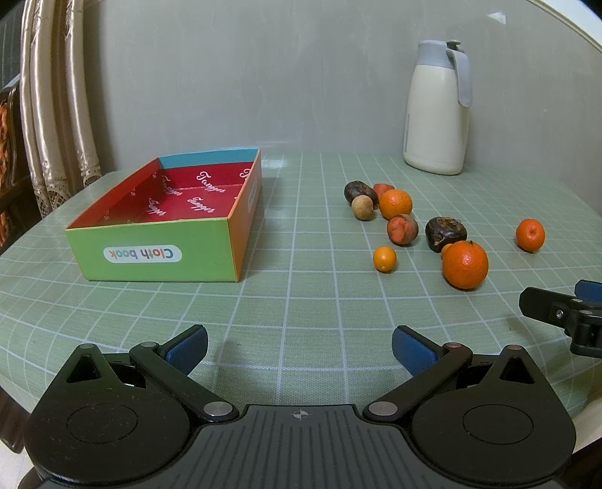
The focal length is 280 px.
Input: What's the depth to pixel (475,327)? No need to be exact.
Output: 0.17 m
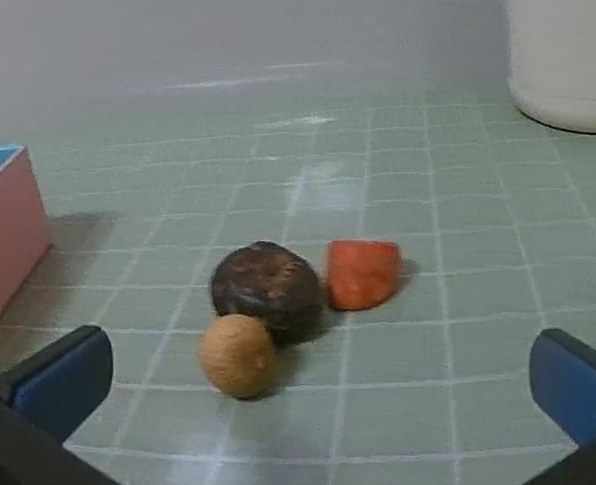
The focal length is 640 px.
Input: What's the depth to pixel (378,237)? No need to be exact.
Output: 0.30 m
